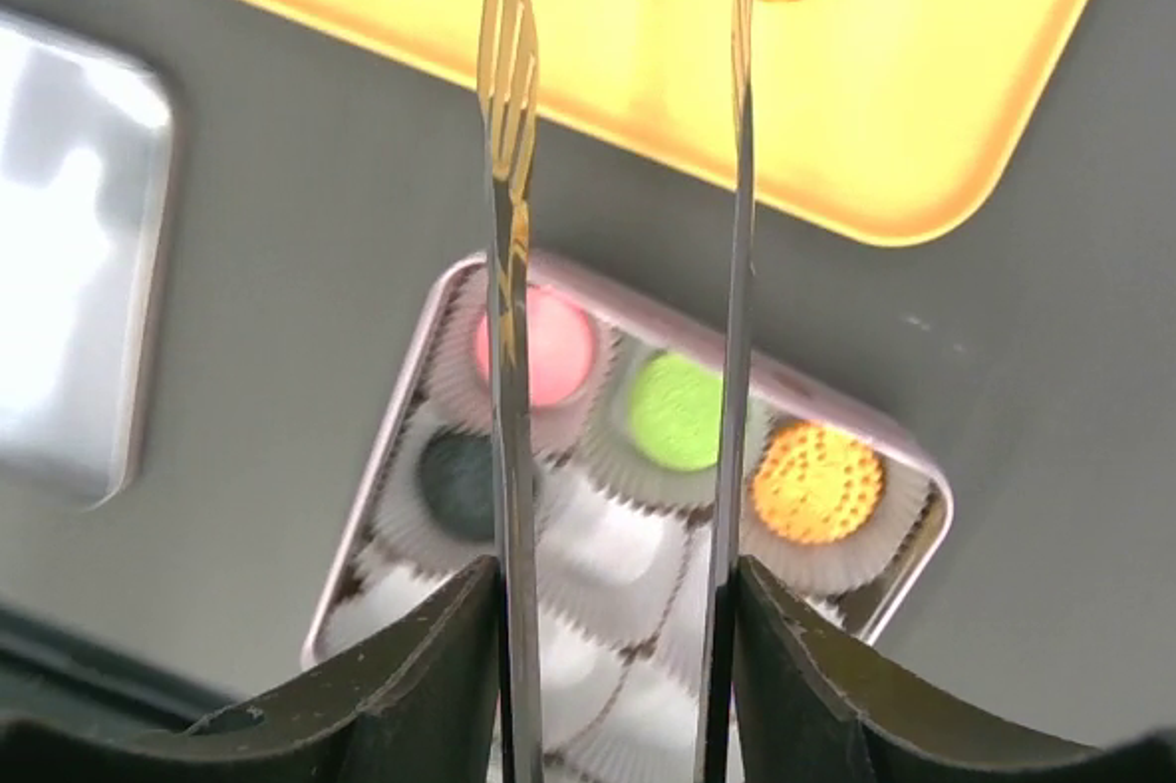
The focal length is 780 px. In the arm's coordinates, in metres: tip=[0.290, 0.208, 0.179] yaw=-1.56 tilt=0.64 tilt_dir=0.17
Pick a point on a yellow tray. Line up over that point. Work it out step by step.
Yellow tray: pixel (898, 90)
Spot straight below the gripper: (666, 428)
Offset right in the picture: about 0.076 m
Offset up in the picture: about 0.118 m
Picture right, in the arm's axes = (cos(yaw), sin(yaw)) = (cos(-1.56), sin(-1.56)) = (0.011, -1.000)
Picture up, in the arm's axes = (-sin(yaw), cos(yaw)) = (1.000, 0.011)
Move = offset right * picture right + offset up * picture up = 0.076 * (0.011, -1.000) + 0.118 * (1.000, 0.011) = (0.119, -0.075) m
Target = tip + move = (0.290, 0.208) + (0.119, -0.075) = (0.409, 0.133) m
Length of the move = sqrt(0.119^2 + (-0.075)^2) = 0.141 m
Lined up already (within 0.02 m)? 0.141 >= 0.02, so no
